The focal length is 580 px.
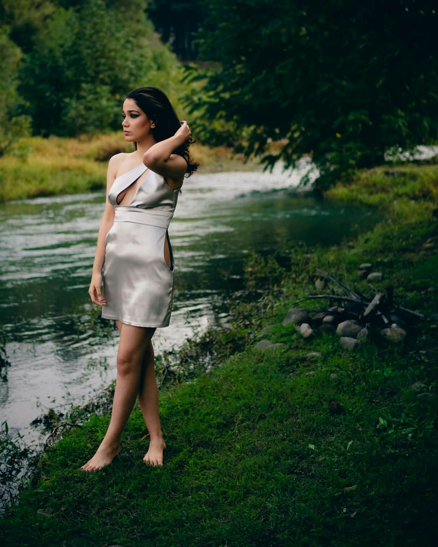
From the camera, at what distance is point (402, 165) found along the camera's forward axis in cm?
2066

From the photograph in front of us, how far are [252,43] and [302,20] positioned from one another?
263cm

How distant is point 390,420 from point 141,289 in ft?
6.33

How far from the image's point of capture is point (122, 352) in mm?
3629

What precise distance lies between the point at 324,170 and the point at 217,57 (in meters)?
3.56

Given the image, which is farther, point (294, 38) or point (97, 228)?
point (97, 228)

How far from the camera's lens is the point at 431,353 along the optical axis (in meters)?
4.98

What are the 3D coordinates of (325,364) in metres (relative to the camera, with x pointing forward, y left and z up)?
(5.05, -0.92, -0.79)

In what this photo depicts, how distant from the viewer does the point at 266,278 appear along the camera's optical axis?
29.1 feet

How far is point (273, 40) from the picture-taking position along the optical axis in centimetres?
1002

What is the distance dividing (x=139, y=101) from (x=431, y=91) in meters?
7.13

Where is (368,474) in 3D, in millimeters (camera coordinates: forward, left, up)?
(3459, -884, -1191)

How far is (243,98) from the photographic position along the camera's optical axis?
1167 cm

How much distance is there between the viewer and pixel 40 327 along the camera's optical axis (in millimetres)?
7270

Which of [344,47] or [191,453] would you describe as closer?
[191,453]

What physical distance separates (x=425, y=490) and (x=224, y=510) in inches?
44.2

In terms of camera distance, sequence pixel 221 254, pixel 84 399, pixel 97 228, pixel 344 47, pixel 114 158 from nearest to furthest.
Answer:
pixel 114 158 → pixel 84 399 → pixel 344 47 → pixel 221 254 → pixel 97 228

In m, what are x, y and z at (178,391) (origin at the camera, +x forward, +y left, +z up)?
(4.89, 0.34, -0.99)

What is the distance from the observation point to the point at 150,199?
11.6 ft

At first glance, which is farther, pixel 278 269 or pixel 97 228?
pixel 97 228

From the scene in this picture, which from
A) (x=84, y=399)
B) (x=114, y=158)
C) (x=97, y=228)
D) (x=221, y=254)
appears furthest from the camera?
(x=97, y=228)

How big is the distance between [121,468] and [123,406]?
15.8 inches

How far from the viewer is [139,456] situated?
3.90m
